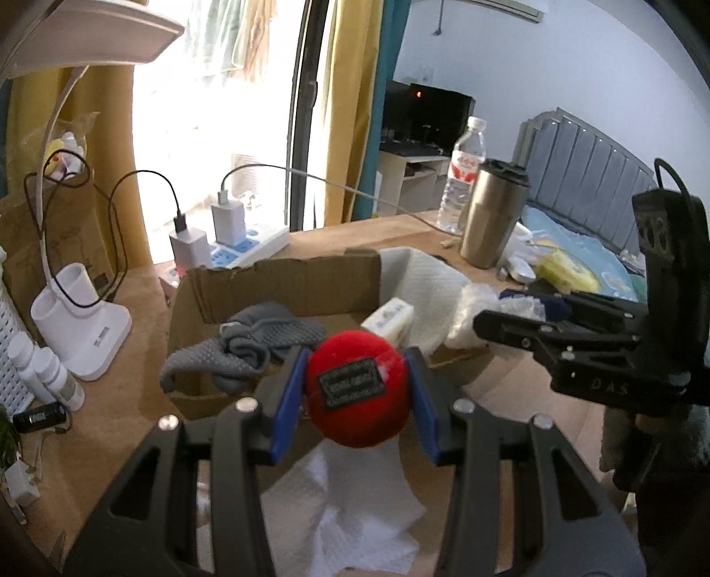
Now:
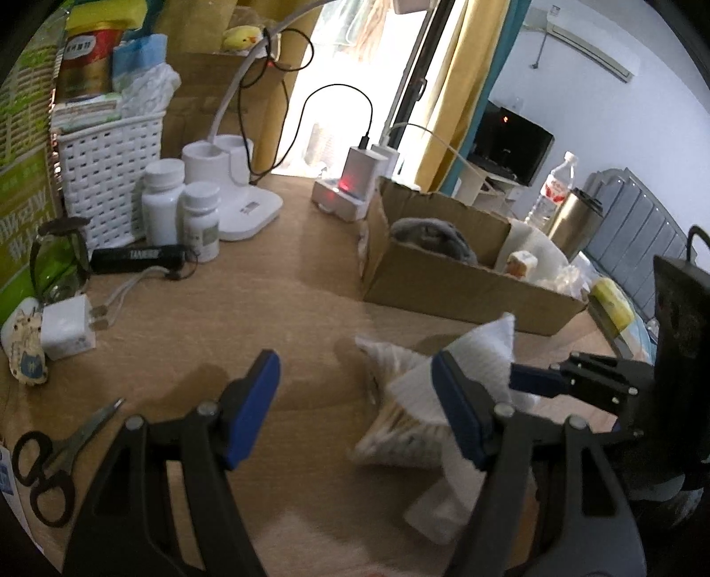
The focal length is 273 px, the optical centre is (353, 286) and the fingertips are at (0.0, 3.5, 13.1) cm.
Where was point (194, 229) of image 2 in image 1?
[54, 392]
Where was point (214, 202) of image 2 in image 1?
[54, 368]
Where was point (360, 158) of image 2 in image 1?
[176, 247]
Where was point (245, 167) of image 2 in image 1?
[91, 290]
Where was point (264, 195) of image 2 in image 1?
[114, 314]
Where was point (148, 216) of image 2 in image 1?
[28, 384]
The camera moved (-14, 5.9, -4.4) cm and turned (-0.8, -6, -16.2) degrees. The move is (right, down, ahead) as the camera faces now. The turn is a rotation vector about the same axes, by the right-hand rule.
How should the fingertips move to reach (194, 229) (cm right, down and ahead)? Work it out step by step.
Match in image 1: (54, 392)
Lens distortion: too large to triangulate
Depth by eye ≈ 17.9 cm
Right of the camera ≈ -12.1 cm
Down from the camera ≈ -4.3 cm
From the fingertips = (right, down, depth) - fingertips = (-12.1, -4.3, 17.9) - (0.0, 3.5, 13.1) = (-12.1, -7.8, 4.8) cm
Between the fingers? no
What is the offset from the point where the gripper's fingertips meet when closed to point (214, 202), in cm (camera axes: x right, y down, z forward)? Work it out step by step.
Match in image 1: (54, 368)
Lens distortion: too large to triangulate
Depth by eye ≈ 17.9 cm
Right of the camera ≈ -10.4 cm
Down from the camera ≈ -6.3 cm
From the fingertips = (right, down, depth) - fingertips = (-10.4, -6.3, 17.9) - (0.0, 3.5, 13.1) = (-10.4, -9.8, 4.8) cm
Between the fingers? no
